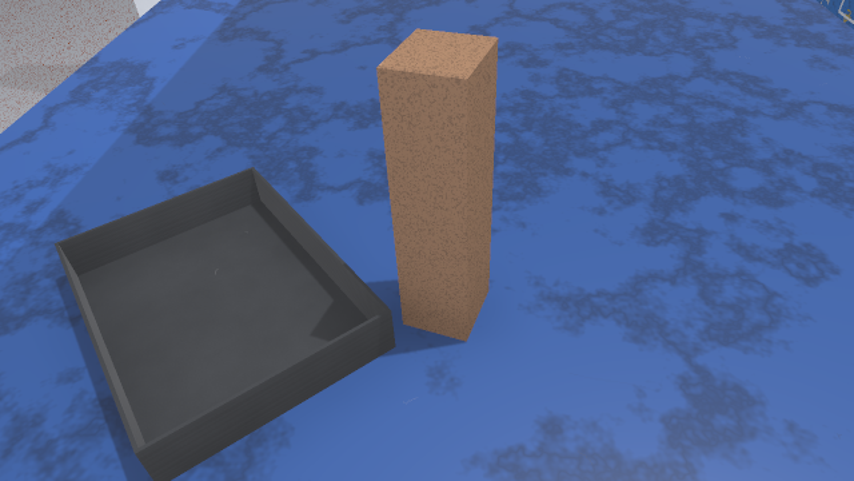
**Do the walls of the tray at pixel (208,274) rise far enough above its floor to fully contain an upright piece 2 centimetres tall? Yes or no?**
Yes.

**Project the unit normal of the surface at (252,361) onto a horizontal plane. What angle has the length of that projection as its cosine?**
90 deg.

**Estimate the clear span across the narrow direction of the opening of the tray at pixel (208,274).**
14 centimetres.

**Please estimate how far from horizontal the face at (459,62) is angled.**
0 deg.

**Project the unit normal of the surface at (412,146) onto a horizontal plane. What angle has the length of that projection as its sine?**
90 deg.

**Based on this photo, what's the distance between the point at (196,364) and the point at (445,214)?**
17 centimetres.

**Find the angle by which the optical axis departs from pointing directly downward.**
50 deg.

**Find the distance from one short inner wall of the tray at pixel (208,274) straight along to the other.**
18 centimetres.

